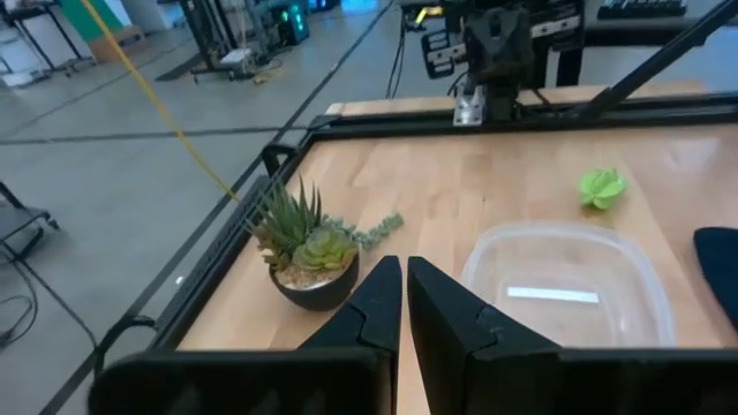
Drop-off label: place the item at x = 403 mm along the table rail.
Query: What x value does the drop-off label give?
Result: The drop-off label gives an x value of 403 mm.
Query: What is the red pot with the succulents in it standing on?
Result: The pot holding the succulents is black, not red, and it stands on a wooden tabletop.
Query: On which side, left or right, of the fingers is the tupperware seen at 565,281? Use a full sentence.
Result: With respect to the fingers, the tupperware seen at 565,281 is located on the right.
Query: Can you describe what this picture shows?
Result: A black gripper reaches over a wooden table that holds a potted succulent arrangement, a clear plastic container, a small green object and part of a dark item, with a workshop-like room behind it.
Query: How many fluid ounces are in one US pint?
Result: 16 US fluid ounces
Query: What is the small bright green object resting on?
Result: It is resting on the wooden tabletop.
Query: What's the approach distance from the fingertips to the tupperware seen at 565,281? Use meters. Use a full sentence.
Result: The gripper's remaining advance to be level with the tupperware seen at 565,281 is 0.255 m.
